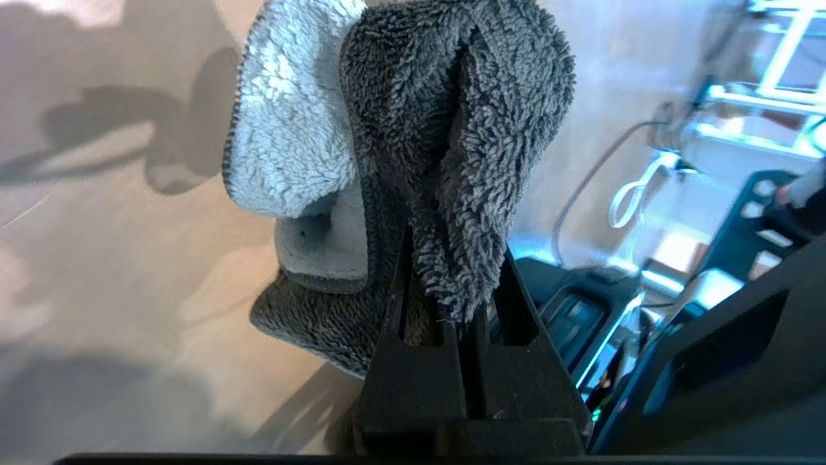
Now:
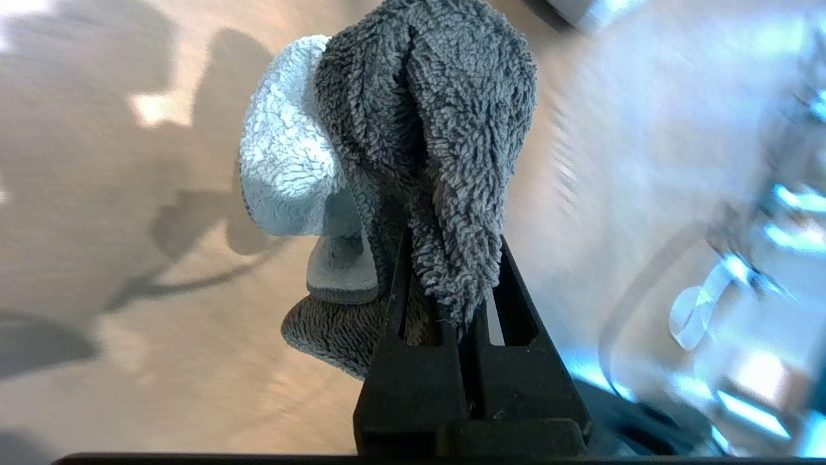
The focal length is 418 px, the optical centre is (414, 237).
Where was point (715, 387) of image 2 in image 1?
[641, 264]
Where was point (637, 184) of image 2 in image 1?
[592, 86]
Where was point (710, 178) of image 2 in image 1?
[654, 77]
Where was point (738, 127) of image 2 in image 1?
[684, 25]
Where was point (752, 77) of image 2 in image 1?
out of view
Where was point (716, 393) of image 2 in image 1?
[641, 268]
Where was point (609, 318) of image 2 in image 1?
[560, 210]
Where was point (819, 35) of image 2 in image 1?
out of view
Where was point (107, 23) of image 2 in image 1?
out of view
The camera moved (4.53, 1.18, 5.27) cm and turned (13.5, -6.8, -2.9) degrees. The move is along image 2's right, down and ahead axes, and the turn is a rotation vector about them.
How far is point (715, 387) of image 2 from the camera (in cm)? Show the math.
Same point in image 1: (641, 264)
Lens distortion: small
Corrected for the turn = (641, 264) rotated by (-13.5, 6.8, 2.9) degrees = (719, 387)
Parallax in x = 719 - 715 = 4 px, too small to triangulate
Depth: about 141.5 cm
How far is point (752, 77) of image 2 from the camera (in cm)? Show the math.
Same point in image 1: out of view, so can't triangulate
Depth: about 86.7 cm
